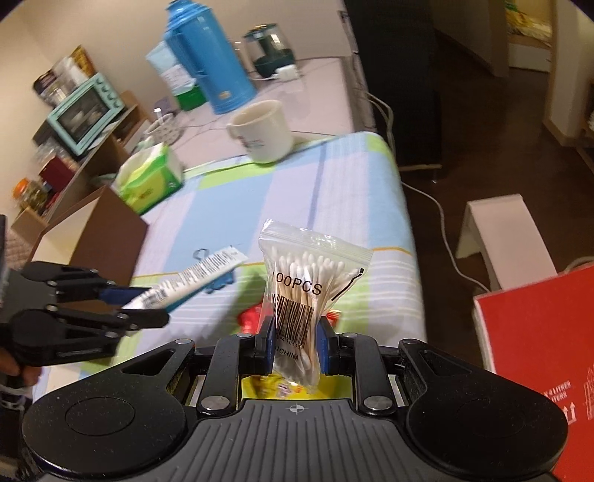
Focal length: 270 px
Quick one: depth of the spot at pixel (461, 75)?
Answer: Somewhere near 1.669 m.
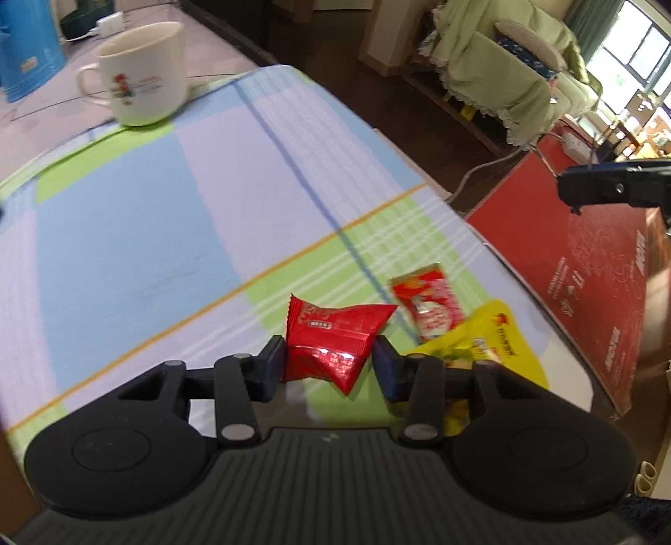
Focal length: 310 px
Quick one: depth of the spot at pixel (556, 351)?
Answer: Somewhere near 0.200 m.
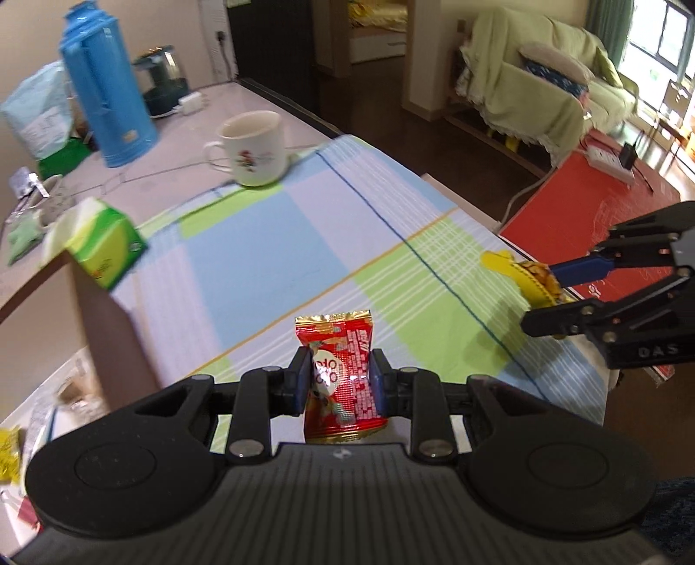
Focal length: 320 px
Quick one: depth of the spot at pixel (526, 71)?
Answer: Somewhere near 1.260 m.
